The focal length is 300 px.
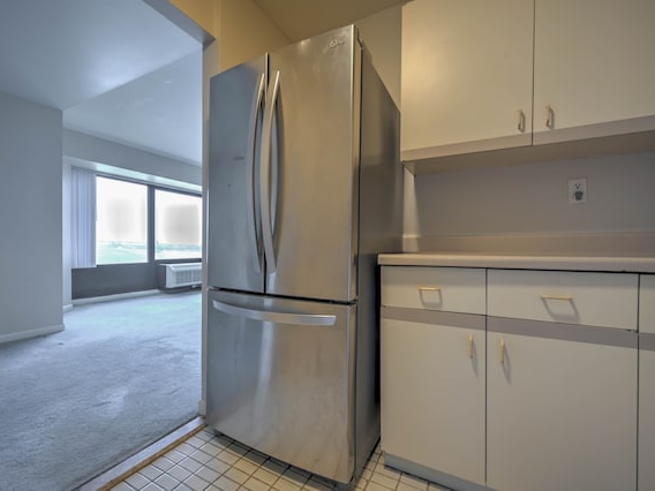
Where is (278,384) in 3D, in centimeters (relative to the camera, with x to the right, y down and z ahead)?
(-21, 60, 127)

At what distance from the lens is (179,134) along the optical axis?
4226 millimetres

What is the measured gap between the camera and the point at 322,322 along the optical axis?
1.16 m

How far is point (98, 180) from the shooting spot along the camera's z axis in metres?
4.73

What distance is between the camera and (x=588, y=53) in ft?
3.94

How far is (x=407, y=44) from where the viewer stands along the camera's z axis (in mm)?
1497

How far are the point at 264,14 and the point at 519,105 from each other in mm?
1667

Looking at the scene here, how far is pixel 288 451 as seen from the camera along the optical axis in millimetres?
1252

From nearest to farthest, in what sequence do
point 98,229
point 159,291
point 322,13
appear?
point 322,13 → point 98,229 → point 159,291

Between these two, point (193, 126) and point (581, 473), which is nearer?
point (581, 473)

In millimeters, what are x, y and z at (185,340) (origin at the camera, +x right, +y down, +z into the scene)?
(-1447, 965, 2975)

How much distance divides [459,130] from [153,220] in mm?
5737

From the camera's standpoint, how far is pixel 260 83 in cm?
130

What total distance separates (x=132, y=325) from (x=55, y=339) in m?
0.69

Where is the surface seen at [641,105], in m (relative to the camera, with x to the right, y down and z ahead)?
(1.17, -0.52, 1.14)

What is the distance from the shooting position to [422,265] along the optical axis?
48.6 inches

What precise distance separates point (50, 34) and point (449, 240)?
10.3 ft

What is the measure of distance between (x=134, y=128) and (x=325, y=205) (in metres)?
4.11

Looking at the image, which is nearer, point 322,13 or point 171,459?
point 171,459

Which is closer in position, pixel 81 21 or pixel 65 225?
pixel 81 21

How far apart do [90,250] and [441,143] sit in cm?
530

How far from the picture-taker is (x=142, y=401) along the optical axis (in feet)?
5.99

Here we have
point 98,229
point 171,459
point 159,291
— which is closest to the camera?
point 171,459
